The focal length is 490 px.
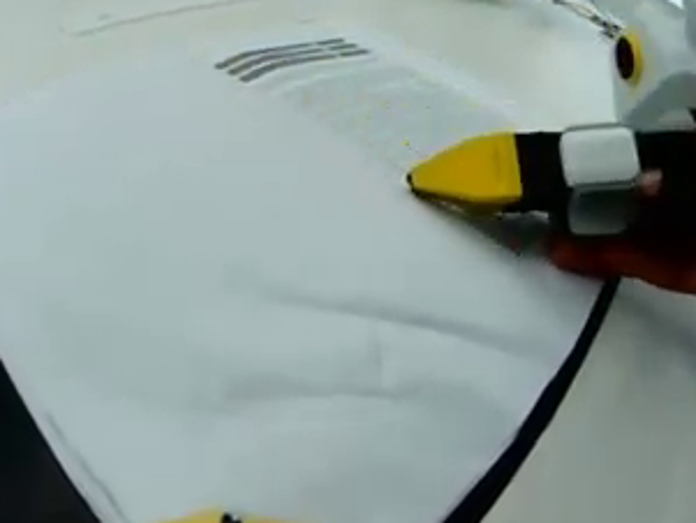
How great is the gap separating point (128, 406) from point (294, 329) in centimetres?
6.0

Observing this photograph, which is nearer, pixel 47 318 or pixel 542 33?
pixel 47 318

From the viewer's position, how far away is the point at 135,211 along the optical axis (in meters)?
0.19

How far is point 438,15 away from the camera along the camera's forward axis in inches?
21.82

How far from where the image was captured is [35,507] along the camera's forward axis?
0.10m

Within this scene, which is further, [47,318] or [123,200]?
[123,200]

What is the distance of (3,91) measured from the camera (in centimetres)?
25.5

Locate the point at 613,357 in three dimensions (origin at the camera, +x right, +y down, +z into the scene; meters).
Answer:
(0.125, 0.040, 0.198)

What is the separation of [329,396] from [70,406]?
8.0 cm

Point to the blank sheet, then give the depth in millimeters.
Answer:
[225, 271], 174 millimeters

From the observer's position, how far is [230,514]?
11.4 centimetres

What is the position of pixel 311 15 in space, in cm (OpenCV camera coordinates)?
(-2.5, -24.6, 44.5)

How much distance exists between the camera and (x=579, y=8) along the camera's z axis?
1125 mm

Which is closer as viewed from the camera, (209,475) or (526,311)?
(209,475)

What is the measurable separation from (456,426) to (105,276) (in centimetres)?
13.3

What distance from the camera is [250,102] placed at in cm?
26.5

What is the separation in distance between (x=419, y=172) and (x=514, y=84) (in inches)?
10.52

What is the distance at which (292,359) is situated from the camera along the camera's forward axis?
0.15 m
